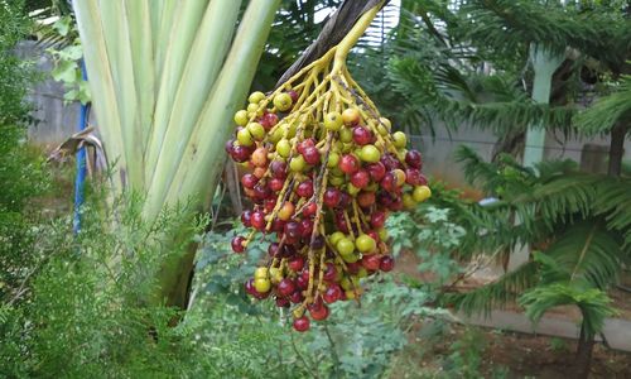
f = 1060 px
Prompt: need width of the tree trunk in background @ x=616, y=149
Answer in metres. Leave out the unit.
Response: 0.06

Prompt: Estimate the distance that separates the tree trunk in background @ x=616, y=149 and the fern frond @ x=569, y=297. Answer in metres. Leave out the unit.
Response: 1.28

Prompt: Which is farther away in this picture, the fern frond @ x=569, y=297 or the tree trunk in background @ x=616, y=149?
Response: tree trunk in background

